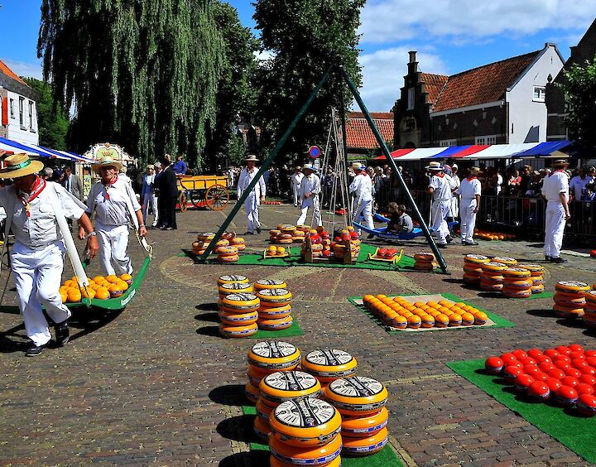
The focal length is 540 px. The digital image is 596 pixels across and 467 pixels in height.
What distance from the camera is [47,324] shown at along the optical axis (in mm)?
6211

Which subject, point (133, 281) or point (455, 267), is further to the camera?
point (455, 267)

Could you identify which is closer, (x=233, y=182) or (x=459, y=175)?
(x=459, y=175)

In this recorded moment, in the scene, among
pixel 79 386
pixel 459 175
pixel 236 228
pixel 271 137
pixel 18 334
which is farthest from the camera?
pixel 271 137

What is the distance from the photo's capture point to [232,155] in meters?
53.2

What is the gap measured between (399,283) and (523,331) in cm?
313

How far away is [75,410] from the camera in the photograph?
15.6ft

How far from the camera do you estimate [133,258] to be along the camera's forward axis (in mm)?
12391

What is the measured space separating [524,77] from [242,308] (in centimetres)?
3616

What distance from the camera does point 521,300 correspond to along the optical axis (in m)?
8.85

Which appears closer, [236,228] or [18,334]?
[18,334]

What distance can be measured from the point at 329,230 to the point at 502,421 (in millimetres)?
12748

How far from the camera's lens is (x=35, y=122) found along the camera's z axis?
3531 centimetres

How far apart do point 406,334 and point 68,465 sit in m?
4.41

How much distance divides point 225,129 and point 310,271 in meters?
33.8

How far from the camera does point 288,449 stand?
3.56 m

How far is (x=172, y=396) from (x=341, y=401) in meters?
1.81

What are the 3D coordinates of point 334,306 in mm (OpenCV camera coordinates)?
(558, 1136, 8391)

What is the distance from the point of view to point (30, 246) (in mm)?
6027

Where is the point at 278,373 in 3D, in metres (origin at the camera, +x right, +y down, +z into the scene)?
(-0.16, 1.16, 4.46)

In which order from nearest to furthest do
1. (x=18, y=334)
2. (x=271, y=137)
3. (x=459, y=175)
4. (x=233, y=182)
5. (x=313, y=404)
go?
(x=313, y=404) < (x=18, y=334) < (x=459, y=175) < (x=271, y=137) < (x=233, y=182)

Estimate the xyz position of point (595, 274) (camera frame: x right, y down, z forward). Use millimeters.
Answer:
(6102, 840, 11094)

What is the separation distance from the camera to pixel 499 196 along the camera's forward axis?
1842 cm
